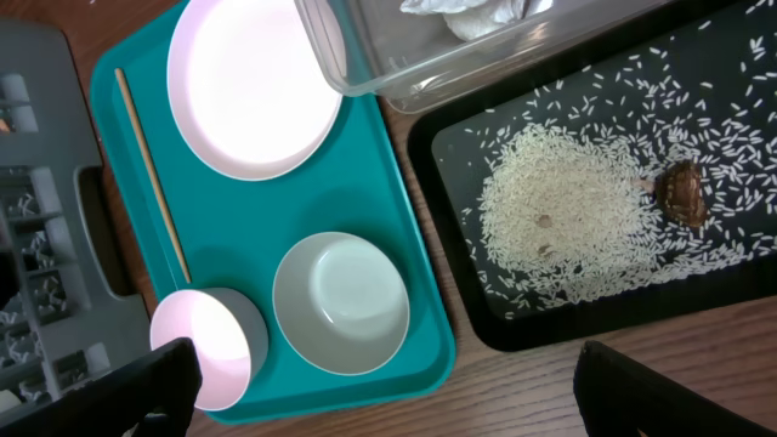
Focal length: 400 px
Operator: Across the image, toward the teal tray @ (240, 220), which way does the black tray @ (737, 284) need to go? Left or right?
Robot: left
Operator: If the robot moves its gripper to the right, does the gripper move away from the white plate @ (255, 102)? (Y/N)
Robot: Y
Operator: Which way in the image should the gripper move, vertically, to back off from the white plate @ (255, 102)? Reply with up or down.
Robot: down
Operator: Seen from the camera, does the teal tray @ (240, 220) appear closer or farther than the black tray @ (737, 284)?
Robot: farther
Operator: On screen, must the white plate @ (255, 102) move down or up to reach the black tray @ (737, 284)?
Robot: down
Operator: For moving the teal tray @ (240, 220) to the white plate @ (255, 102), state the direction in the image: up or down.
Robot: up
